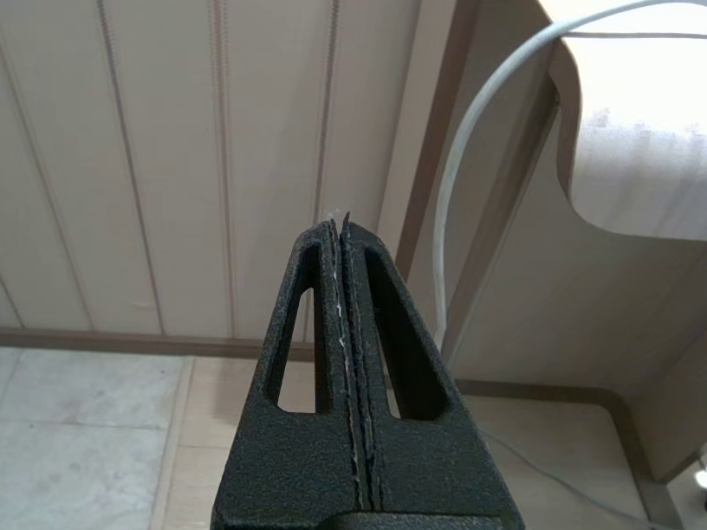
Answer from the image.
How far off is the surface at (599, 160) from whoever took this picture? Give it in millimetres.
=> about 248 millimetres
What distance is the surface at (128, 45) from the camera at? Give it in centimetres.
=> about 56.2 centimetres
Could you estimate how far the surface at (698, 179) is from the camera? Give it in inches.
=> about 10.0 inches
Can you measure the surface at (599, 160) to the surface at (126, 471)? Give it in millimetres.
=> about 754 millimetres
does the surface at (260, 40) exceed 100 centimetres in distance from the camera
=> no
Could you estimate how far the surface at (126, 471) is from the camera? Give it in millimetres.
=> about 767 millimetres
